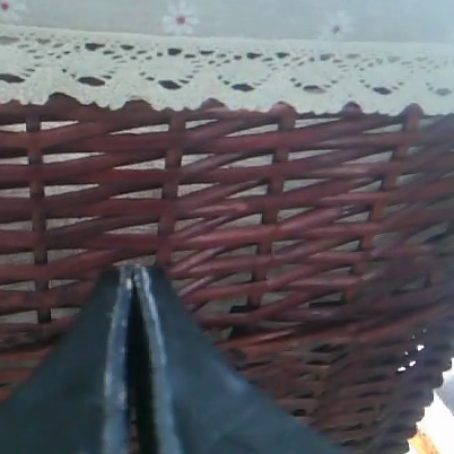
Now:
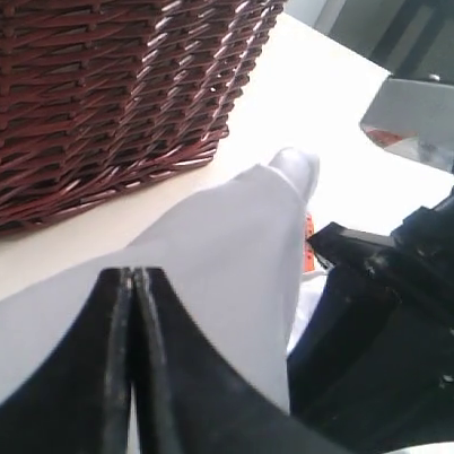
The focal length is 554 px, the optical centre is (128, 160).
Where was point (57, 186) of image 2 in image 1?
hidden
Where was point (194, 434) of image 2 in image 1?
on the gripper
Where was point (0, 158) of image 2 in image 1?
hidden
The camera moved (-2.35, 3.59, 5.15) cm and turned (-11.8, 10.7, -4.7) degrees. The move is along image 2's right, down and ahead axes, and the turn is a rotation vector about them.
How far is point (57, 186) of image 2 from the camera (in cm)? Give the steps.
Same point in image 1: hidden, so can't triangulate
Depth ≈ 39.2 cm
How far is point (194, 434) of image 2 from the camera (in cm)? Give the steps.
Same point in image 1: it moves with the camera, so can't triangulate
Depth ≈ 6.2 cm
